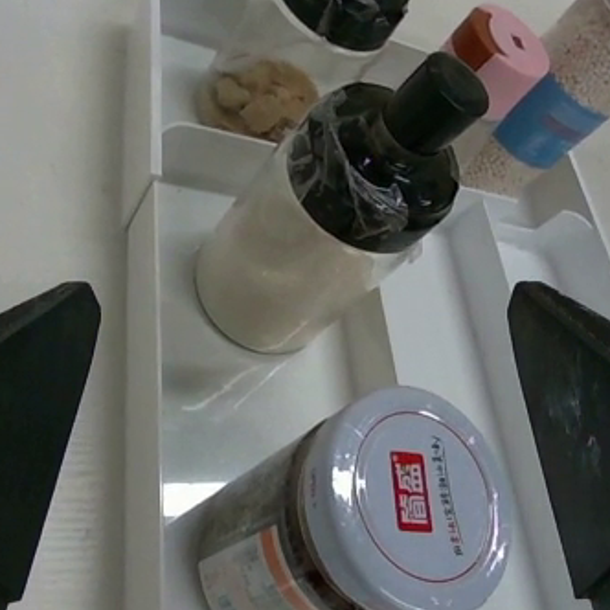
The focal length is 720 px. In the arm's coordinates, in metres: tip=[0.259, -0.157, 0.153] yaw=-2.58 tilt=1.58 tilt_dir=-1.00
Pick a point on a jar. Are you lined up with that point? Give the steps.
Jar: at (370, 530)
Going straight down, the gripper lands at: (101, 501)
Offset right in the picture ≈ 0.045 m
Offset up in the picture ≈ -0.027 m
Picture right, in the arm's axes = (cos(yaw), sin(yaw)) = (cos(-2.58), sin(-2.58)) = (-0.846, -0.533)
Picture up, in the arm's axes = (-sin(yaw), cos(yaw)) = (0.533, -0.846)
Move = offset right · picture right + offset up · picture up = 0.045 · (-0.846, -0.533) + (-0.027) · (0.533, -0.846) = (-0.052, -0.001) m
Target = tip + move = (0.259, -0.157) + (-0.052, -0.001) = (0.207, -0.158) m
Length of the move = √((-0.052)² + (-0.001)²) = 0.052 m
Lined up (within 0.02 m)? 0.052 ≥ 0.02, so no
